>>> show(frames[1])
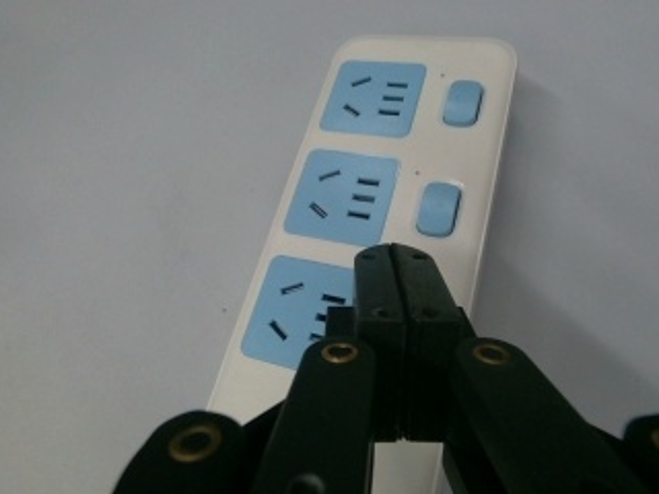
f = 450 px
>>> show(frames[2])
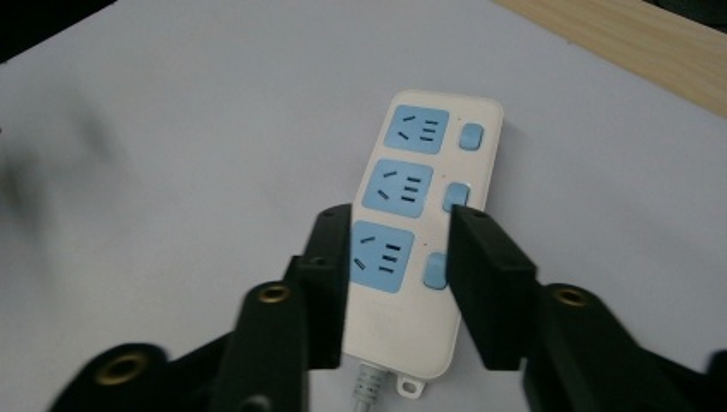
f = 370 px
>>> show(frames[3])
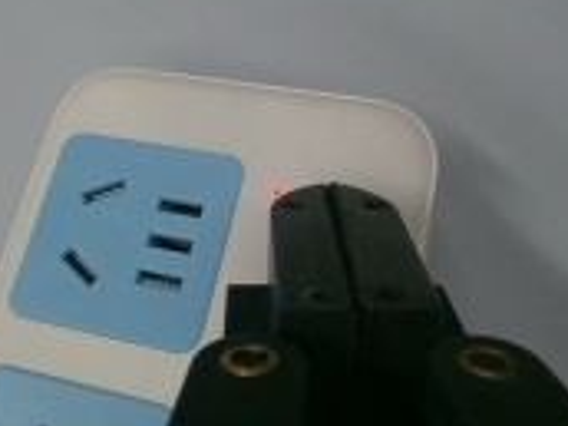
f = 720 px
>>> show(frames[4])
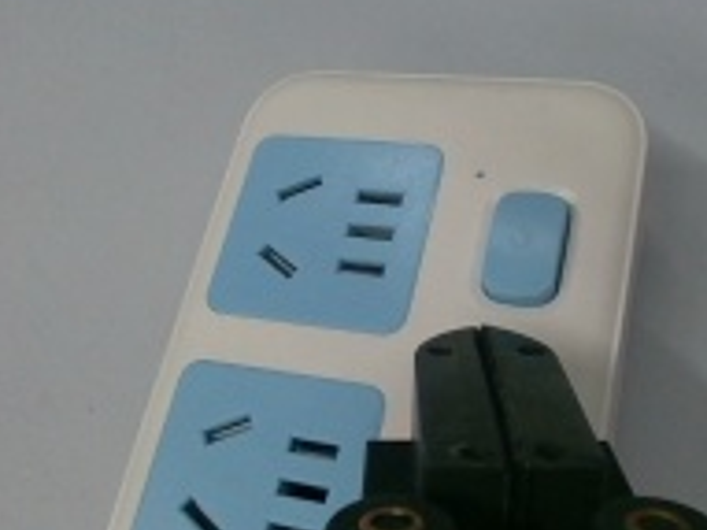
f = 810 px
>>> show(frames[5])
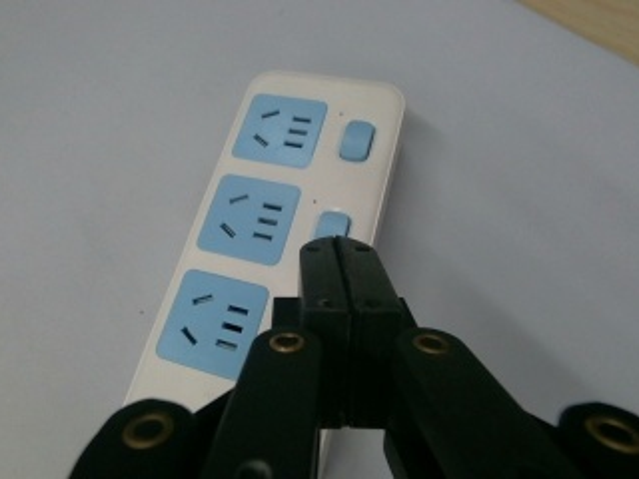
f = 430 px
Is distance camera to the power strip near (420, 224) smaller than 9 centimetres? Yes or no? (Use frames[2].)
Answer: No
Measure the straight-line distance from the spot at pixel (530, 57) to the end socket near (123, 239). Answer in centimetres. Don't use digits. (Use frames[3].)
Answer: Nine centimetres
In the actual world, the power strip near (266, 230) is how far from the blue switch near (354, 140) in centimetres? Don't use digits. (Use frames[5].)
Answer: Five centimetres
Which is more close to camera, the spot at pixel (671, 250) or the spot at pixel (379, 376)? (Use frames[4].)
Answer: The spot at pixel (379, 376)
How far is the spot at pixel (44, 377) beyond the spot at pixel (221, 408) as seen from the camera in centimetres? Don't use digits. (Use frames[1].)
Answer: Six centimetres
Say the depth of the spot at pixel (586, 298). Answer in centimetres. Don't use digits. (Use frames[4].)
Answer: Twelve centimetres
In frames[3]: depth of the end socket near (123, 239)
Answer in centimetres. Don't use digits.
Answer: Twelve centimetres
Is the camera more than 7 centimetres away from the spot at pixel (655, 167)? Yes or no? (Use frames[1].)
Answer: Yes
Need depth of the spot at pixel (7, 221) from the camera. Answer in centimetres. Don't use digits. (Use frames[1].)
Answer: Twenty-three centimetres
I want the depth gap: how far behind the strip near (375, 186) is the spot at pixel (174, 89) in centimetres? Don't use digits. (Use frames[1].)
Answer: Nine centimetres
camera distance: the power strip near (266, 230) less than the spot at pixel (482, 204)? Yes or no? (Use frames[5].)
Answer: Yes
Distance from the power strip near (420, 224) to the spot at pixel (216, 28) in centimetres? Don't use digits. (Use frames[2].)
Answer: Thirty centimetres
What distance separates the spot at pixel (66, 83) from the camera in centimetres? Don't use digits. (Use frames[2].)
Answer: Thirty-six centimetres
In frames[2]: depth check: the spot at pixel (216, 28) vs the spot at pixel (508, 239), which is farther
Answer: The spot at pixel (216, 28)
